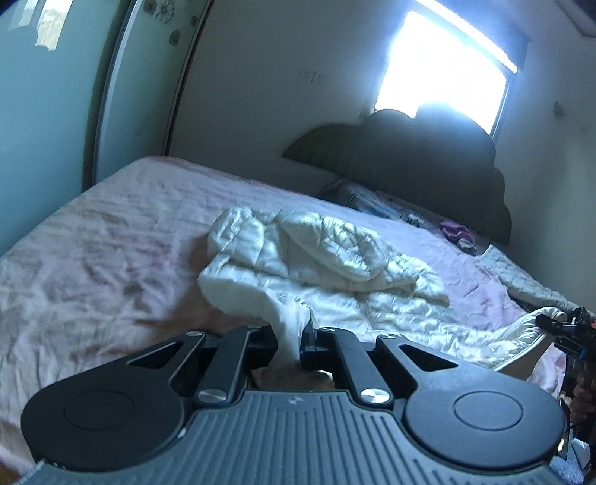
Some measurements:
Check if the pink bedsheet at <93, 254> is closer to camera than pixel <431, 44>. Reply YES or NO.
YES.
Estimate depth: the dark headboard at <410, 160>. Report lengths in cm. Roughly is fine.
Around 166 cm.
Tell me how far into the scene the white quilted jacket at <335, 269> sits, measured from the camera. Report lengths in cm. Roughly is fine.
Around 48 cm.
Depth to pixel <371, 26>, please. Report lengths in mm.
Around 1284 mm.
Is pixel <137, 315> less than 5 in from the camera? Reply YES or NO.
NO.
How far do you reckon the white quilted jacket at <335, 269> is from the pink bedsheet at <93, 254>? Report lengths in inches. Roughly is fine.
Around 16 in.
